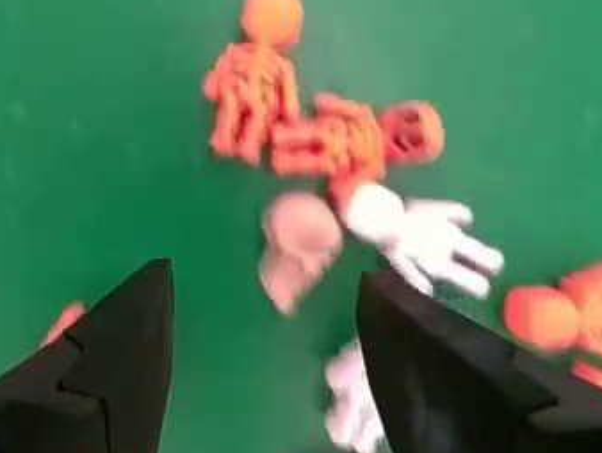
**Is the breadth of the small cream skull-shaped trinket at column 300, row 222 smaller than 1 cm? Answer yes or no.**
no

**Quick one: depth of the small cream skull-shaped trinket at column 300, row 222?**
0.124 m

